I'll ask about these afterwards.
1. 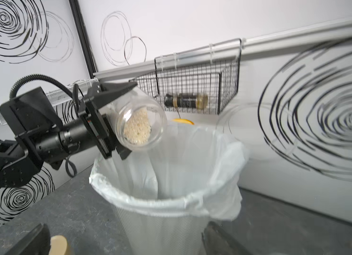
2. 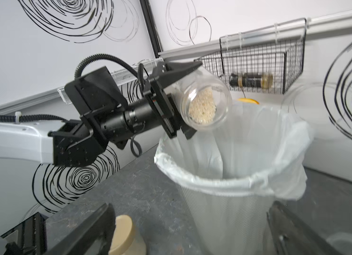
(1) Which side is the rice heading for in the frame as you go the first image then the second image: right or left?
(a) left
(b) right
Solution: (b) right
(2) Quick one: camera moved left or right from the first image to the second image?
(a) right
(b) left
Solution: (b) left
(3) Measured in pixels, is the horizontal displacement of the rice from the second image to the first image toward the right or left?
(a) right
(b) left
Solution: (b) left
